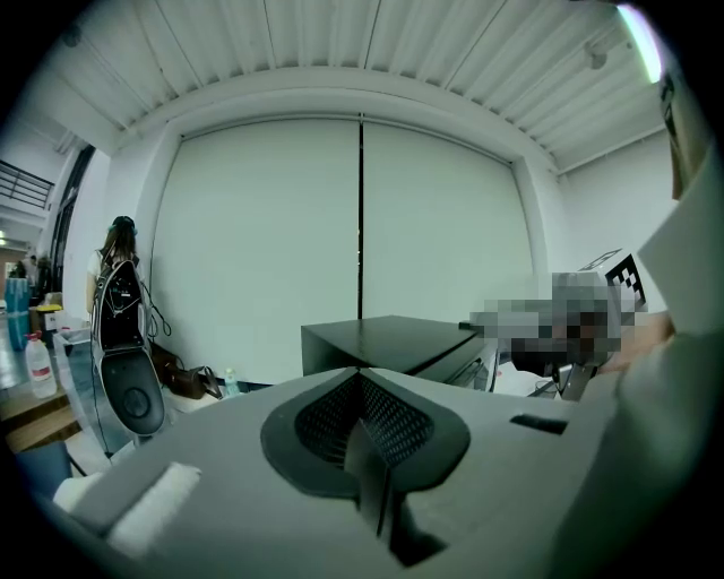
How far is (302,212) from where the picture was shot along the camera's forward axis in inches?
40.34

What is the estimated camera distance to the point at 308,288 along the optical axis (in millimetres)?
1025

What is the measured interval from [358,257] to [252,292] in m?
0.70

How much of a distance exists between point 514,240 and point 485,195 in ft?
1.65

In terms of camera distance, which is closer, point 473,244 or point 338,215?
point 338,215

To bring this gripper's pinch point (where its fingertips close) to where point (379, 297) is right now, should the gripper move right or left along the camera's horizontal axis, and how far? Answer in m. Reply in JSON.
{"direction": "right", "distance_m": 0.119}

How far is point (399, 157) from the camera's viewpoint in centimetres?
114.1

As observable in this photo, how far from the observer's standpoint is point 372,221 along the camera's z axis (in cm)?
110.6

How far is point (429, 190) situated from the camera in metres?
1.16

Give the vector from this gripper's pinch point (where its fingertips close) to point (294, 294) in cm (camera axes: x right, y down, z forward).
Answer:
(-41.0, -0.2, 90.2)

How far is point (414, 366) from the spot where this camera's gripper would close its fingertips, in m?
0.10

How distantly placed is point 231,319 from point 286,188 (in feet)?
3.10

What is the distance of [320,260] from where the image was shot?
1039 millimetres

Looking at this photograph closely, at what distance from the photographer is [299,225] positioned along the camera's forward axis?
1.02 meters

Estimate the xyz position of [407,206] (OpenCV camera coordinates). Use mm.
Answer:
(343, -575, 1137)

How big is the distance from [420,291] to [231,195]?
1.49 meters

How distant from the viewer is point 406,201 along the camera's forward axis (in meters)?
1.14

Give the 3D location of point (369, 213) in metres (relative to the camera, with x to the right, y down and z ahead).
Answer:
(0.063, -0.497, 1.103)

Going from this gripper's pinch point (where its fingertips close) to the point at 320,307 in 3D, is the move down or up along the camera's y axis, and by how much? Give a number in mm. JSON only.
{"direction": "down", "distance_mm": 75}

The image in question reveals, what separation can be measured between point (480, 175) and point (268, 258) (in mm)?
1917

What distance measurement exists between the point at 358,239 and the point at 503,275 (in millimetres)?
1288

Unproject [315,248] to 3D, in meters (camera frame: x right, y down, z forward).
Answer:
(-0.281, -0.239, 1.035)

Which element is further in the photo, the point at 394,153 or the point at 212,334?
the point at 394,153

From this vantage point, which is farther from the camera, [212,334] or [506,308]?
[506,308]

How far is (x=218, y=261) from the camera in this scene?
3.073ft
